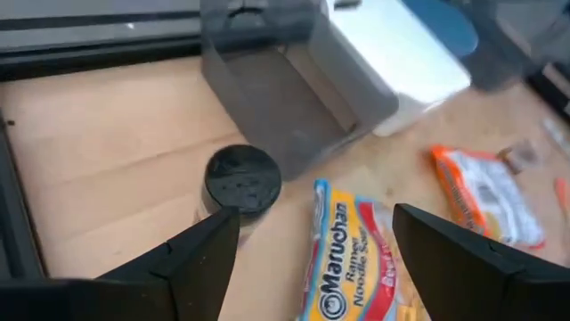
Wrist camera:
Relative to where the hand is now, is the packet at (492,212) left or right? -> right
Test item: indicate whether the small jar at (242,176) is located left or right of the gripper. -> left
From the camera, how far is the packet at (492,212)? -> 0.327 meters
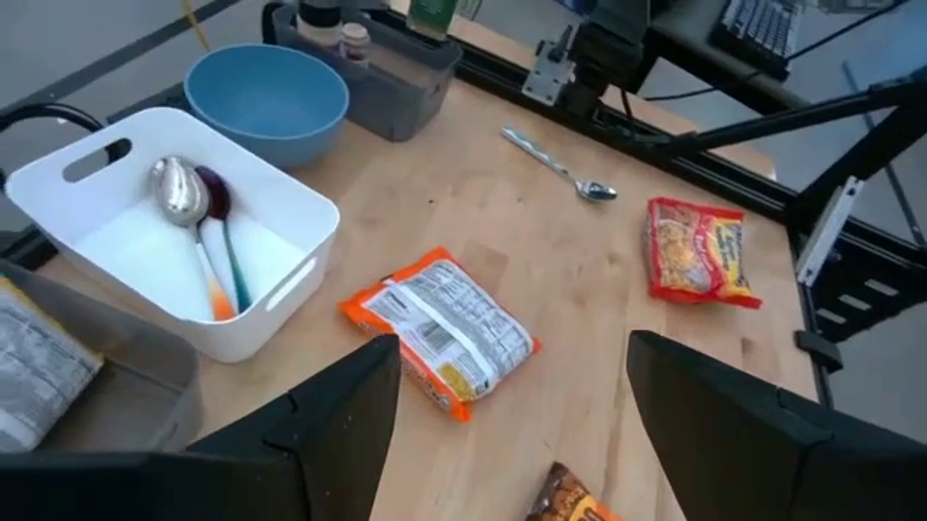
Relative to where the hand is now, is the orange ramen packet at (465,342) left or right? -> left
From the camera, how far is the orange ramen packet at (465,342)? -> 0.386 meters
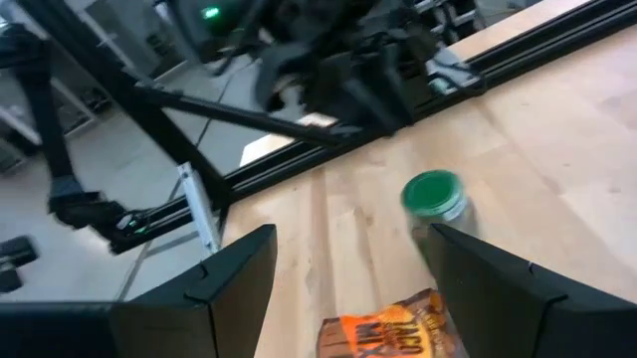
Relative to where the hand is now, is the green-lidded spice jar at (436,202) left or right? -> right
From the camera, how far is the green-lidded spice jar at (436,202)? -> 0.224 meters
